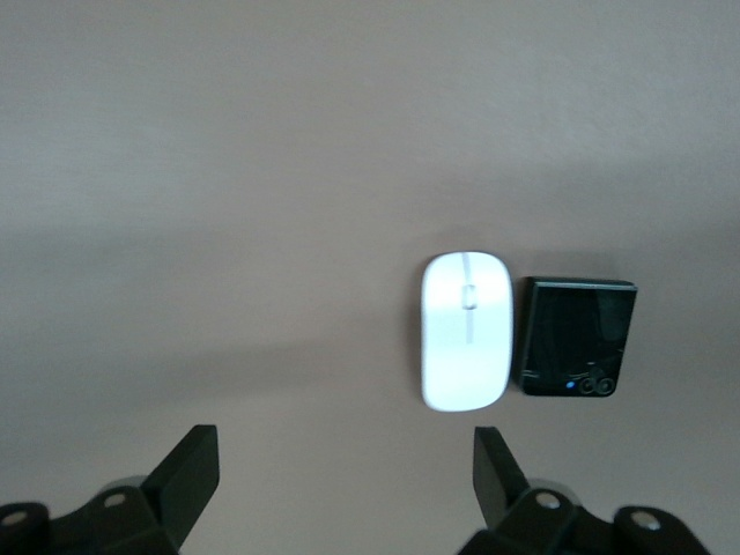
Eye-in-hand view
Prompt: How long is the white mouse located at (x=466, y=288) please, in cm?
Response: 10.9 centimetres.

